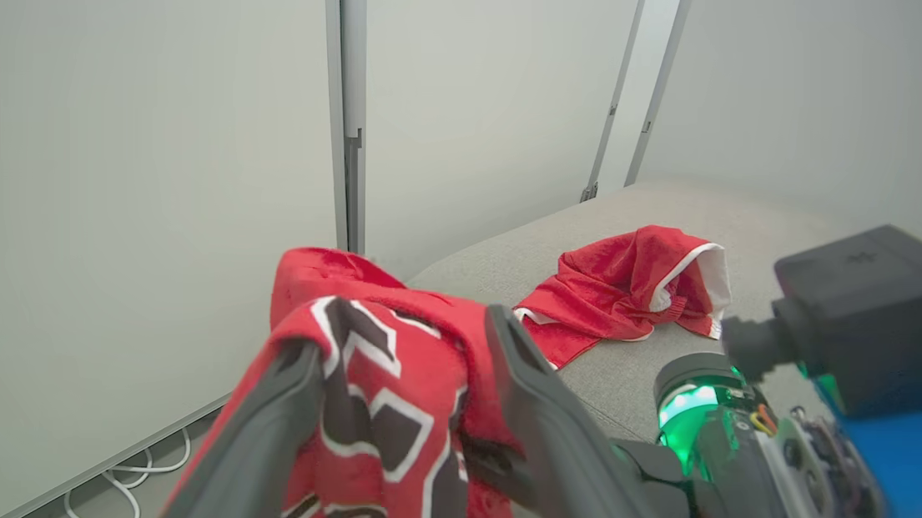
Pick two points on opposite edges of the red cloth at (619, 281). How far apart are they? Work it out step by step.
Real span ≈ 12.2 cm
Edges: (611, 238), (630, 339)
Span in pixels = √((630 − 611)² + (339 − 238)²) = 103 px
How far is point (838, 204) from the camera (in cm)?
101.5
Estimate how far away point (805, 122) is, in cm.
101.0
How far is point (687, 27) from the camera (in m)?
1.142
